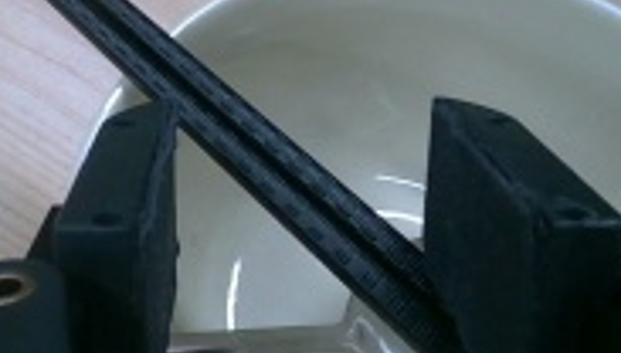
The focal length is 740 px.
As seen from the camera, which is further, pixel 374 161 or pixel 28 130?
pixel 28 130

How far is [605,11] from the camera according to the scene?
0.14 meters

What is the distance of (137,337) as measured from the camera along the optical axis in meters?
0.07

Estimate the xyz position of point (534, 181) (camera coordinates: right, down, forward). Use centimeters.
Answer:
(2.3, 0.0, 7.9)

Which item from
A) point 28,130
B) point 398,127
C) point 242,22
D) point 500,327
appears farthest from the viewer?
point 28,130

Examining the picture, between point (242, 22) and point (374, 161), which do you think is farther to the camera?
point (374, 161)

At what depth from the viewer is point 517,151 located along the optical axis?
0.09 m

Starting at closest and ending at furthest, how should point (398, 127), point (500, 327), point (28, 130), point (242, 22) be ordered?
point (500, 327), point (242, 22), point (398, 127), point (28, 130)

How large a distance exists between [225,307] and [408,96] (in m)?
0.07

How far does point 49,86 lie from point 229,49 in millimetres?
87

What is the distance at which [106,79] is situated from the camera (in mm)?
205

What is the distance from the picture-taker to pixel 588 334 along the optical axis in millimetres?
77

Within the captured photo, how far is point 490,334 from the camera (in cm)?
8.4

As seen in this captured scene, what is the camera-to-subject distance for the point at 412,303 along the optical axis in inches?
3.84

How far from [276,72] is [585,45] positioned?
61mm

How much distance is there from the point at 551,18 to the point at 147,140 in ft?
0.30

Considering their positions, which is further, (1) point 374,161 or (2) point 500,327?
(1) point 374,161

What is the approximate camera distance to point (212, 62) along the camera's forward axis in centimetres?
13.7

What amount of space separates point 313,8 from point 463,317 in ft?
0.25

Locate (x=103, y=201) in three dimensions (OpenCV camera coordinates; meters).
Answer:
(-0.021, 0.003, 0.074)

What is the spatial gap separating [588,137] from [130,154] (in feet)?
0.35

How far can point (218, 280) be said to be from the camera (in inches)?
6.97

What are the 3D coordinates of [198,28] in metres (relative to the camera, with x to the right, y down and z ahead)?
(-0.020, -0.026, 0.126)
